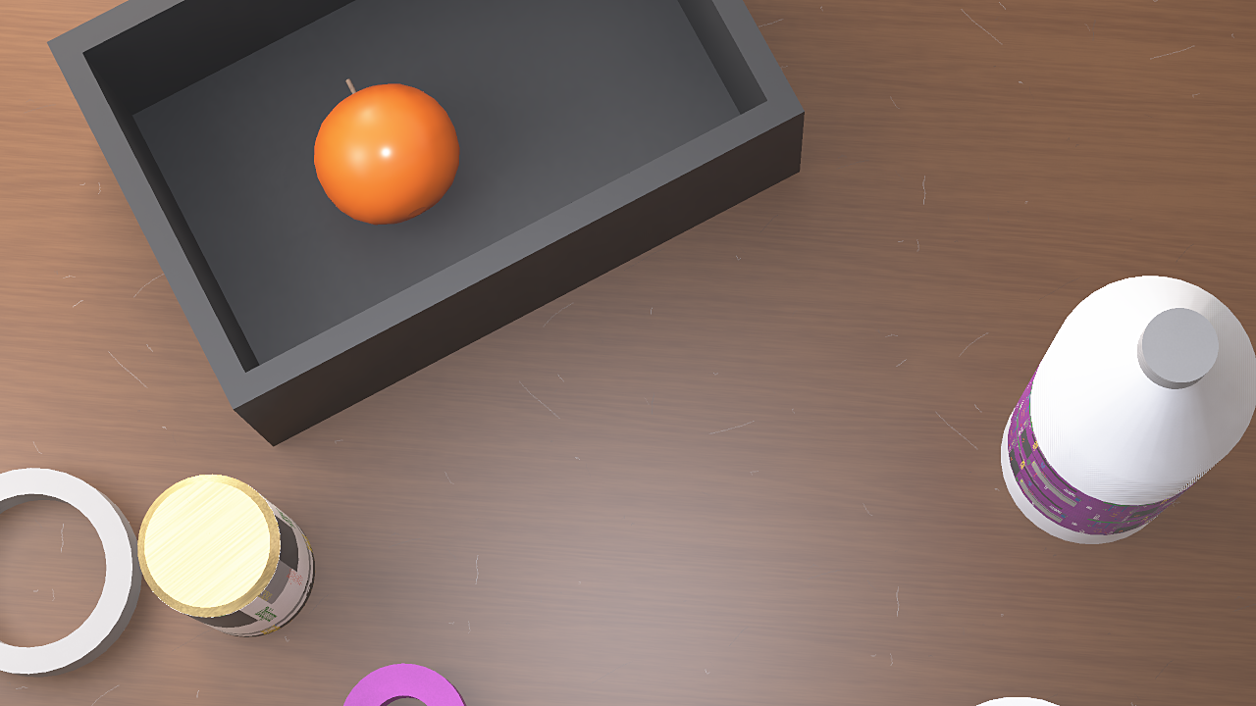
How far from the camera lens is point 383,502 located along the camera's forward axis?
1485mm

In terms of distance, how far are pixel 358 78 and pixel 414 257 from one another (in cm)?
9.8

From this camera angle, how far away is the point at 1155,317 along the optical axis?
1.17m

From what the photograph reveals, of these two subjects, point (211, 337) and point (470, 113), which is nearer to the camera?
point (211, 337)

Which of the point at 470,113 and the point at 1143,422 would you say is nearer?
the point at 1143,422

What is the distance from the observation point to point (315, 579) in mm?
1480

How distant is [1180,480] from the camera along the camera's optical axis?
1.25 m

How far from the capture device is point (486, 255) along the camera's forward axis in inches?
54.42

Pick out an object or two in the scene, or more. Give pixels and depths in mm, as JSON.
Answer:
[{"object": "bottle", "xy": [1128, 409], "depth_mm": 1208}]

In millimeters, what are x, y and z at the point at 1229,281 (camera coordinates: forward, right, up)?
(1488, 302, 36)

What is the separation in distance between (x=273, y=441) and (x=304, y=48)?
0.675ft

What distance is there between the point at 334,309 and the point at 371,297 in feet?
0.07

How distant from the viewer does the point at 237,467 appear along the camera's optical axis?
1.49 meters

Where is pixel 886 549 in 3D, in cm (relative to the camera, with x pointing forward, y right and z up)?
(147.1, 12.8, -9.7)

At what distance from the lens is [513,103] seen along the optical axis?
59.67 inches

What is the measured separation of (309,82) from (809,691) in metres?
0.40

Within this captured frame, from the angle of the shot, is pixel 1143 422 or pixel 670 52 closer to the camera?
pixel 1143 422

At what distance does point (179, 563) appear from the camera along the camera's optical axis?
1.36 metres
